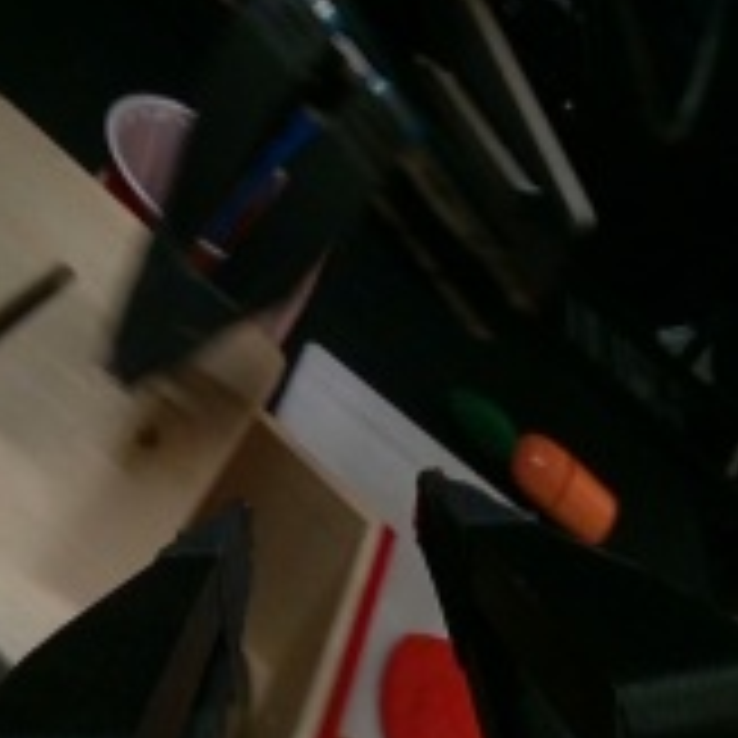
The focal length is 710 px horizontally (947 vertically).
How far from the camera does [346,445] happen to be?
44.6cm

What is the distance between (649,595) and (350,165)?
0.383 ft

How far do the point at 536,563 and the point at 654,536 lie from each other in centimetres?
55.4

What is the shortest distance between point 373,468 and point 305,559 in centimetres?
18.0

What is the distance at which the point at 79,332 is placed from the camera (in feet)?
0.745

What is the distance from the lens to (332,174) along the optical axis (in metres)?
0.183

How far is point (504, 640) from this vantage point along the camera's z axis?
0.106 meters

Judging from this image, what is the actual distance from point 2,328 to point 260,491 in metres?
0.101

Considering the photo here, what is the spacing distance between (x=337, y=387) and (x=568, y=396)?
11.13 inches

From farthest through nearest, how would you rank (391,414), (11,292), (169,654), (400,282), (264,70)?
(400,282), (391,414), (11,292), (264,70), (169,654)

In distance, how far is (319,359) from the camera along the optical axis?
19.19 inches

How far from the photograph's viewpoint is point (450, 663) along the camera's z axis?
366mm

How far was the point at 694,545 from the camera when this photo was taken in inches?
24.98

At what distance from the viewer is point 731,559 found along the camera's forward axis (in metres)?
0.733

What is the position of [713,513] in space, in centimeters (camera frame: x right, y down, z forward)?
(33.6, 10.7, 70.5)

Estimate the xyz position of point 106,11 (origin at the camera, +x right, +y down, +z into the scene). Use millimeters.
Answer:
(-239, -244, 636)

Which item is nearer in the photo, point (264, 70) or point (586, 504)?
point (264, 70)

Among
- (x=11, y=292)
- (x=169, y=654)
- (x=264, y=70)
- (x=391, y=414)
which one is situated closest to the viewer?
(x=169, y=654)

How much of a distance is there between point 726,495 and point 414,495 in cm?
40.5

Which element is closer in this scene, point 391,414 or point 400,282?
point 391,414

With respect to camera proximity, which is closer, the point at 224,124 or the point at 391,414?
the point at 224,124

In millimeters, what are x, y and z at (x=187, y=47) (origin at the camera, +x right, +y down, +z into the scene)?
(-176, -234, 686)

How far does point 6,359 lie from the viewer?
20.5 cm
